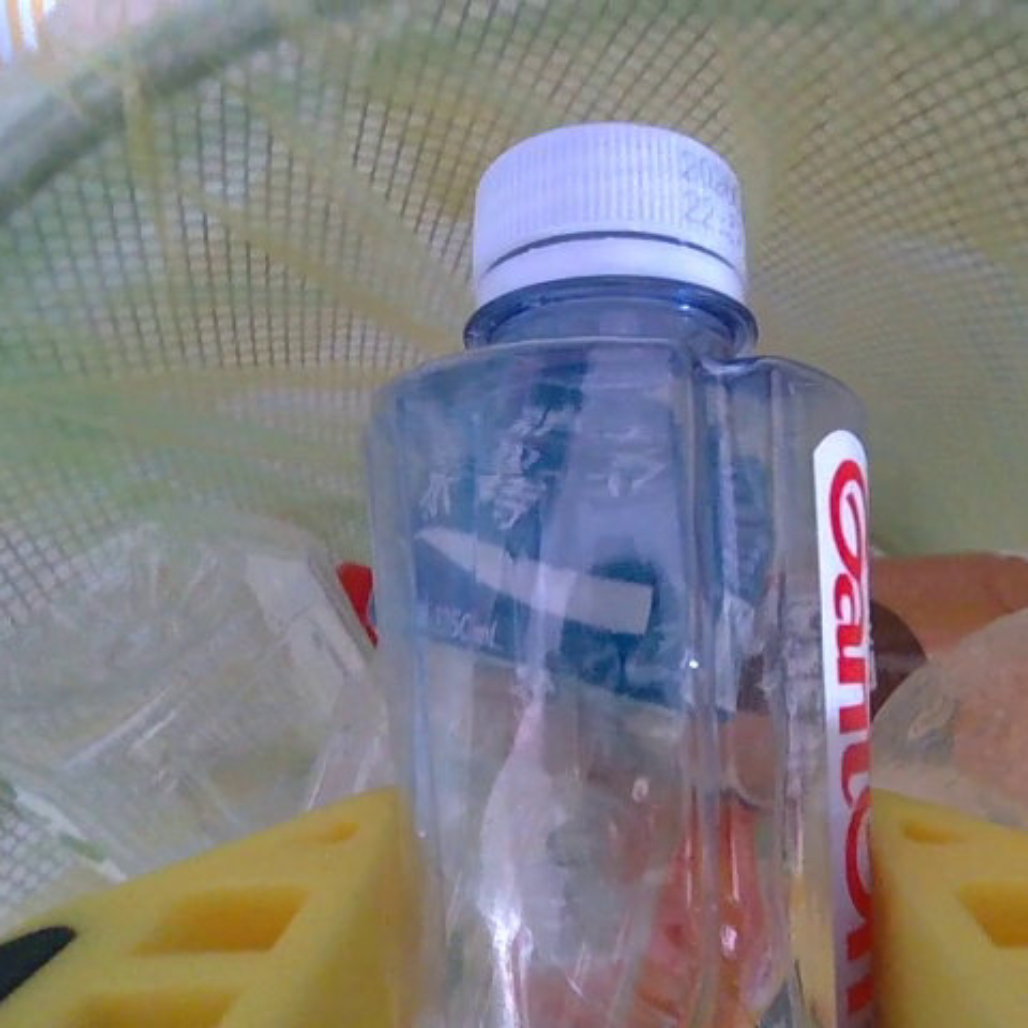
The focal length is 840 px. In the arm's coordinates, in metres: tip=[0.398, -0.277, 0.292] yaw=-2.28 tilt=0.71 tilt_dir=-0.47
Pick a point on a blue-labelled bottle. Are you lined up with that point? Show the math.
Blue-labelled bottle: pixel (622, 502)
Going straight down, the gripper lands at: (628, 834)
Error right in the image: about 0.006 m
Error up in the image: about 0.030 m
Image right, in the arm's axes = (cos(yaw), sin(yaw)) = (cos(-2.28), sin(-2.28)) = (-0.651, -0.759)
Image up, in the arm's axes = (-sin(yaw), cos(yaw)) = (0.759, -0.651)
Move = error right * image right + error up * image up = 0.006 * (-0.651, -0.759) + 0.030 * (0.759, -0.651) = (0.019, -0.024) m
Target = tip + move = (0.398, -0.277) + (0.019, -0.024) = (0.417, -0.301) m
Length of the move = sqrt(0.019^2 + (-0.024)^2) = 0.031 m
Lined up (within 0.02 m)? 0.031 >= 0.02, so no
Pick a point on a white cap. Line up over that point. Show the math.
White cap: pixel (613, 198)
Going straight down, the gripper lands at: (628, 834)
Error right in the image: about 0.006 m
Error up in the image: about 0.059 m
Image right, in the arm's axes = (cos(yaw), sin(yaw)) = (cos(-2.28), sin(-2.28)) = (-0.651, -0.759)
Image up, in the arm's axes = (-sin(yaw), cos(yaw)) = (0.759, -0.651)
Move = error right * image right + error up * image up = 0.006 * (-0.651, -0.759) + 0.059 * (0.759, -0.651) = (0.041, -0.043) m
Target = tip + move = (0.398, -0.277) + (0.041, -0.043) = (0.439, -0.320) m
Length of the move = sqrt(0.041^2 + (-0.043)^2) = 0.059 m
Lined up before moving (within 0.02 m)? 0.059 >= 0.02, so no
